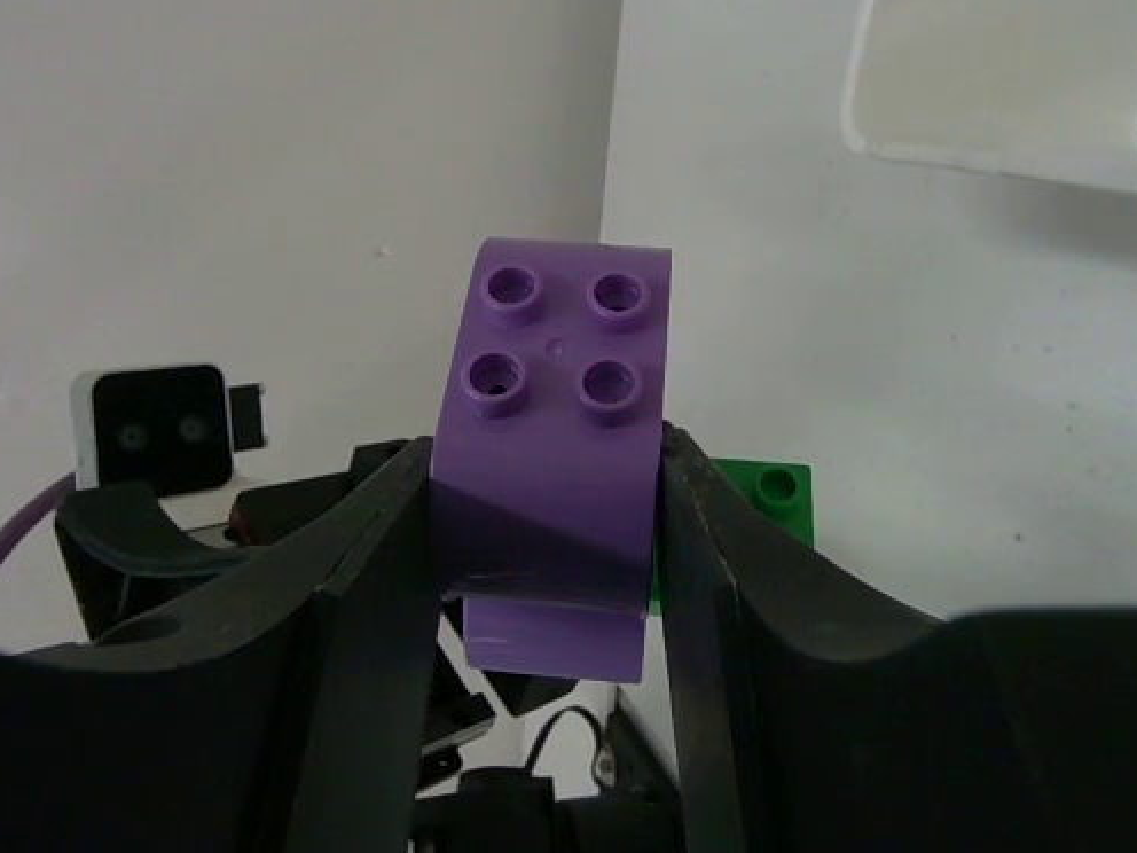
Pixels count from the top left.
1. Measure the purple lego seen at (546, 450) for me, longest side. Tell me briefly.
Estimated 7.3cm.
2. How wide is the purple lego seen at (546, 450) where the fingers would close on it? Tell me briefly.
Something like 3.1cm.
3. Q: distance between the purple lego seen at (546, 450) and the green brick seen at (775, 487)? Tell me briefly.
About 4.2cm.
